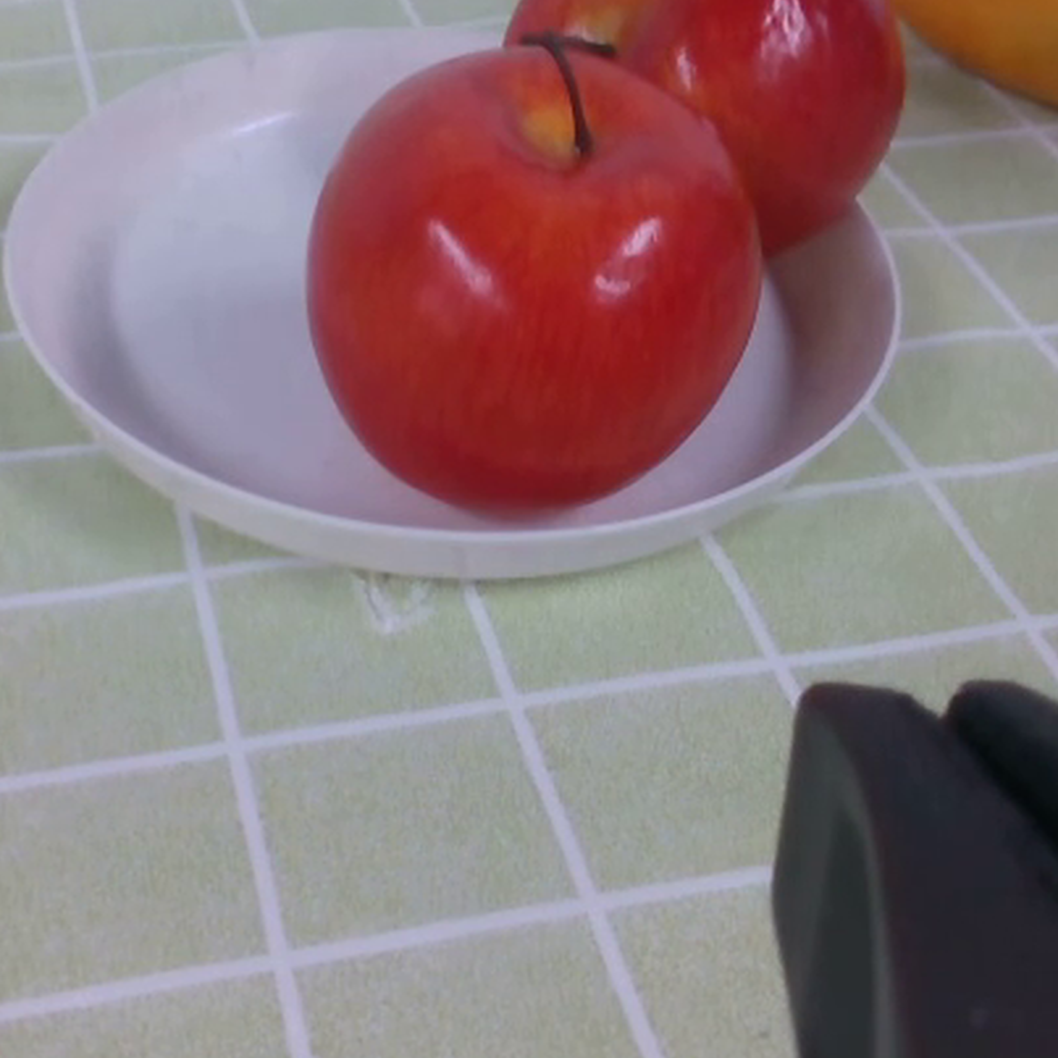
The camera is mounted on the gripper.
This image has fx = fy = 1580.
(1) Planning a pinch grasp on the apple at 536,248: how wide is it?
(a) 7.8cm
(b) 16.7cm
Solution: (a)
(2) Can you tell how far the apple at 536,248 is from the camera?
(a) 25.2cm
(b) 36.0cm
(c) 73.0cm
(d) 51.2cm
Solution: (a)
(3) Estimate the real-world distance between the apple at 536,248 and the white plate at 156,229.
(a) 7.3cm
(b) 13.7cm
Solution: (b)
